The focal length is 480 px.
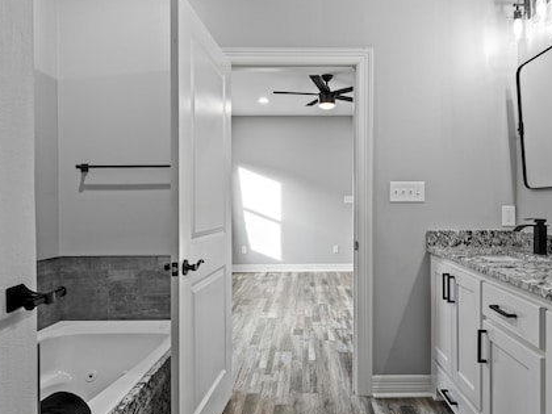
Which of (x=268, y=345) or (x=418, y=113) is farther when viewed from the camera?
(x=268, y=345)

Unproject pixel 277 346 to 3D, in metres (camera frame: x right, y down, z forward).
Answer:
(0.02, 1.10, 3.77)

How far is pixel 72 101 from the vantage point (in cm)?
280

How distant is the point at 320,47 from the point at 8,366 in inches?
89.8

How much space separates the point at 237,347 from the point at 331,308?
162 cm

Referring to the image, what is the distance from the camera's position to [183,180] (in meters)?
1.91

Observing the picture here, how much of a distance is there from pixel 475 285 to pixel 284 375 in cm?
155

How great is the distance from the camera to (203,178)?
221 centimetres

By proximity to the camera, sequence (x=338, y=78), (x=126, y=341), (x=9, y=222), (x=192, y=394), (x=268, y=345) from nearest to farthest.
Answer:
(x=9, y=222) → (x=192, y=394) → (x=126, y=341) → (x=268, y=345) → (x=338, y=78)

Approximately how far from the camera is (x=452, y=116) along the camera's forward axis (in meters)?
2.72

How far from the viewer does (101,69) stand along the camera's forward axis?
2.79 meters

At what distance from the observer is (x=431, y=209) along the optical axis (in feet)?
9.02

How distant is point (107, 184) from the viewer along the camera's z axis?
9.23ft

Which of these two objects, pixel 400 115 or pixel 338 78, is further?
pixel 338 78

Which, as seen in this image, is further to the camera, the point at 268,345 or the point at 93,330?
the point at 268,345

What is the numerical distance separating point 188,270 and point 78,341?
3.54 feet

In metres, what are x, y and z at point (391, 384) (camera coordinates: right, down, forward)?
(0.67, 1.04, 2.73)

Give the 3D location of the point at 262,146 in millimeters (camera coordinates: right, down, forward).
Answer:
(-208, -980, 7785)

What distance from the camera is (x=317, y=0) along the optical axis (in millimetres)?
2776

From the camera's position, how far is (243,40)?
9.16ft

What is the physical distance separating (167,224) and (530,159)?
2.07 meters

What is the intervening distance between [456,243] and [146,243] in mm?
1799

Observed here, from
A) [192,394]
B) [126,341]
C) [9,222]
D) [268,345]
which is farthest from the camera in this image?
[268,345]
